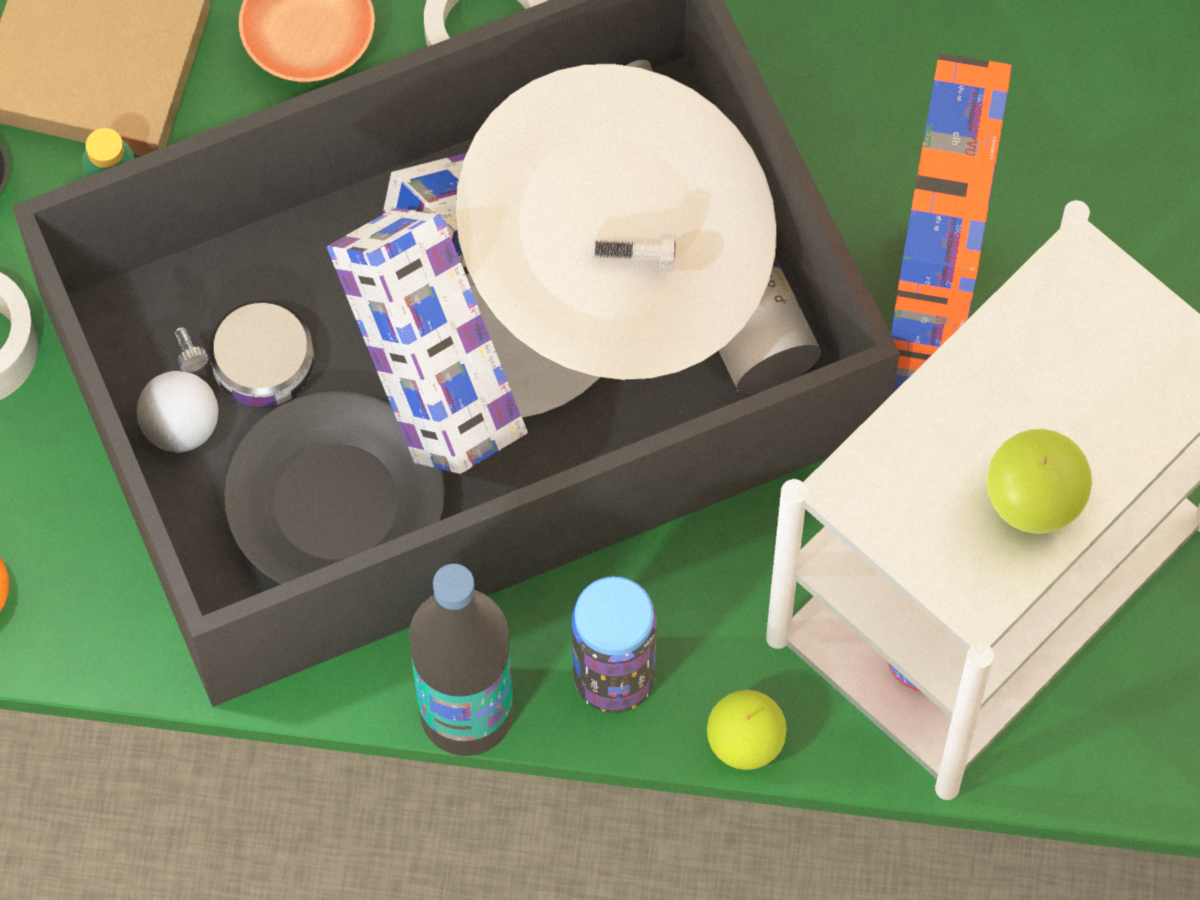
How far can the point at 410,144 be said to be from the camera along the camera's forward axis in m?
3.493

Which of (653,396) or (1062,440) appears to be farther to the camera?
(653,396)

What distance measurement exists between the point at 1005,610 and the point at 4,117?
102.8 cm

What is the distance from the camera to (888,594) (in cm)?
319.8

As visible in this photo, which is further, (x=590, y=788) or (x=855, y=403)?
(x=590, y=788)

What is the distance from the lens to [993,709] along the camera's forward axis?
3.327 m

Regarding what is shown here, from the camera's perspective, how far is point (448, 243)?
3.279m

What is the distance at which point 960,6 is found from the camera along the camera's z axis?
3.581m

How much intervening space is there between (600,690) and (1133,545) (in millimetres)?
436

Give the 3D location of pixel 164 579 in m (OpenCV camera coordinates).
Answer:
(-0.345, 0.103, 3.277)

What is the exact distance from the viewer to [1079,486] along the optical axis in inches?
118.14

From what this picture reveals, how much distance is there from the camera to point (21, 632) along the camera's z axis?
11.052 feet

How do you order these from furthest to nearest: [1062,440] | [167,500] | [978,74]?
[167,500]
[978,74]
[1062,440]

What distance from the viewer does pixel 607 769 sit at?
3324 mm

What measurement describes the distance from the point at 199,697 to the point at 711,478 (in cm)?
45.0

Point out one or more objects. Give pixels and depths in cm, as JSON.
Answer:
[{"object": "box", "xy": [427, 339], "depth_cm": 327.9}, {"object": "bottle", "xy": [461, 666], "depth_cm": 314.4}]

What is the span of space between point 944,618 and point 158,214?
79.5 centimetres

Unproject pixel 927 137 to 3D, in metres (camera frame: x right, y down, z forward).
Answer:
(0.252, -0.240, 3.183)
